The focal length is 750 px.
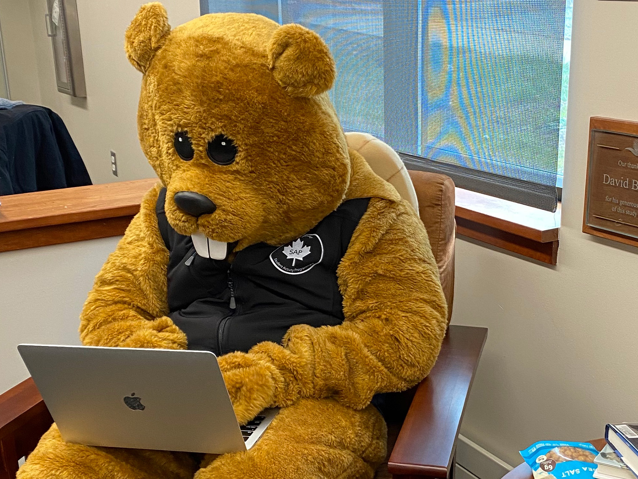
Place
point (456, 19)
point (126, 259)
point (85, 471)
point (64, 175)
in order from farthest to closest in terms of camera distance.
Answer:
1. point (64, 175)
2. point (456, 19)
3. point (126, 259)
4. point (85, 471)

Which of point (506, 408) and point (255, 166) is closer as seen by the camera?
point (255, 166)

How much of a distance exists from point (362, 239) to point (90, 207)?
2.27 feet

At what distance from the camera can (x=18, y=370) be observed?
1614 millimetres

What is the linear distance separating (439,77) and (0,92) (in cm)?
337

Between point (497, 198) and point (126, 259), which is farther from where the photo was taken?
point (497, 198)

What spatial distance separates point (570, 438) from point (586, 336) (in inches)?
8.9

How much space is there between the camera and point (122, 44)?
327 centimetres

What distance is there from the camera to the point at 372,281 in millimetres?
1225

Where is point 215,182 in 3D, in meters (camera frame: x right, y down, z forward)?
(-0.16, -0.09, 1.13)

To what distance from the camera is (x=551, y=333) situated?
4.68ft

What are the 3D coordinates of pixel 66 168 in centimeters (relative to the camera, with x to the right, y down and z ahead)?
(-79, -22, 232)

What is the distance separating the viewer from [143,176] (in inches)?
131

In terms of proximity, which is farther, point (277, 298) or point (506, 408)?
point (506, 408)

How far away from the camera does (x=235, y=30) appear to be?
1.16m

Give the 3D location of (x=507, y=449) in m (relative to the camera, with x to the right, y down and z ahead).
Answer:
(0.40, 0.45, 1.62)

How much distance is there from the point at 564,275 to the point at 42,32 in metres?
4.06

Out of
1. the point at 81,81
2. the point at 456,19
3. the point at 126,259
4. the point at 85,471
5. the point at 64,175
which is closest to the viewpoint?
the point at 85,471

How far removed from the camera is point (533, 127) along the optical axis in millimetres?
1453

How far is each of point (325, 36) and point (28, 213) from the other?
90 cm

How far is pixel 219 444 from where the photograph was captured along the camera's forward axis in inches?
41.4

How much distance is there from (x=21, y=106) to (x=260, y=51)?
1343 mm

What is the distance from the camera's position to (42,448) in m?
1.13
